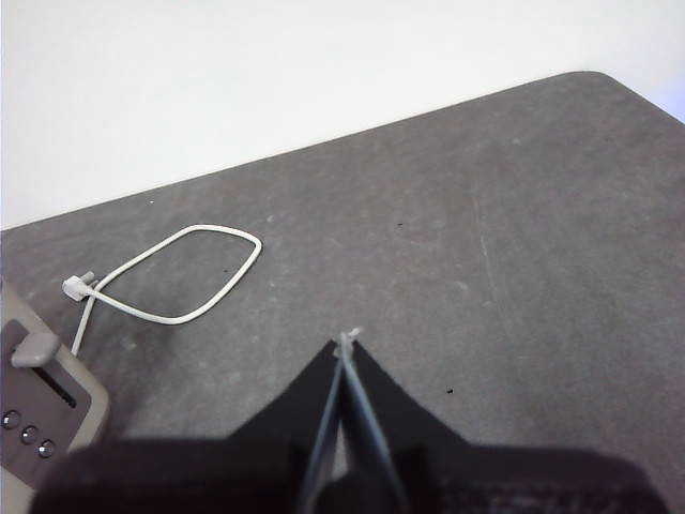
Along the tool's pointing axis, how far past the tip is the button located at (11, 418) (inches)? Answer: approx. 6.6 inches
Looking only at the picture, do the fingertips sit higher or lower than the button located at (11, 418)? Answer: higher
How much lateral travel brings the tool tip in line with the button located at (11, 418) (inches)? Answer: left by 9.6 inches
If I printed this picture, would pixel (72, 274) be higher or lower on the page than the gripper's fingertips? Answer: higher
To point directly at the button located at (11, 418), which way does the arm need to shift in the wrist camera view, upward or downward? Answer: down
